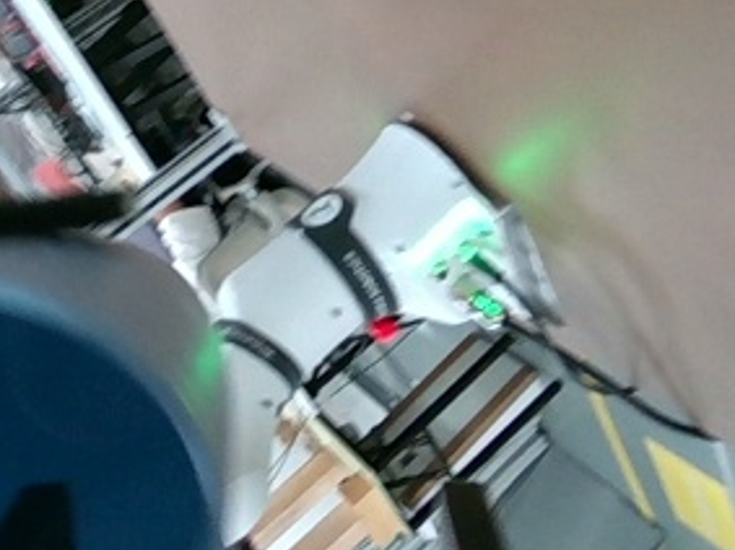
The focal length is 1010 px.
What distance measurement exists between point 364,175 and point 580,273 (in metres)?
0.231

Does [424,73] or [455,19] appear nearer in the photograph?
[455,19]

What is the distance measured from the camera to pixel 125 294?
180 millimetres

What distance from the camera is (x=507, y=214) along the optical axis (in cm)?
93.6

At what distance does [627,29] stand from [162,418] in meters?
0.456

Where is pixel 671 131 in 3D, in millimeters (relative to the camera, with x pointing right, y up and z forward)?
(188, 91, 627)

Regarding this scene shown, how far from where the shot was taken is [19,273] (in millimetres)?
167

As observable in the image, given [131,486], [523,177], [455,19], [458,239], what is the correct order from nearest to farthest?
[131,486], [455,19], [523,177], [458,239]

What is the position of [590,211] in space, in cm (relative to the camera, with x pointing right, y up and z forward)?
(17.4, 5.2, 79.6)

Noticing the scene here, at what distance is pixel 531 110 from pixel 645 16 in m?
0.195

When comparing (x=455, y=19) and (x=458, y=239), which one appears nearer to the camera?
(x=455, y=19)

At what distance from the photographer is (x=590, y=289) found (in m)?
0.904

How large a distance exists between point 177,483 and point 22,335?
0.158ft

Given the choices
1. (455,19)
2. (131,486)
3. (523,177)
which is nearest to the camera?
(131,486)

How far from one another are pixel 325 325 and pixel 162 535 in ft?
2.483

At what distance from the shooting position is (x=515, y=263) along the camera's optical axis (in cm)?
100.2

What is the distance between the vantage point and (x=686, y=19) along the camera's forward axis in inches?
21.25

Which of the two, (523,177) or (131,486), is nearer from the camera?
(131,486)

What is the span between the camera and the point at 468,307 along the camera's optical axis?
3.432 ft

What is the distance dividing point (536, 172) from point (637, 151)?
0.506 ft

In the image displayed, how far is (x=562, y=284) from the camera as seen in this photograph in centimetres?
95.1

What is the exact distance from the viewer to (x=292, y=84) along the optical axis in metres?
1.219

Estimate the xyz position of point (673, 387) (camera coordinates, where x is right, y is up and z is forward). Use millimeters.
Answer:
(264, -95, 900)
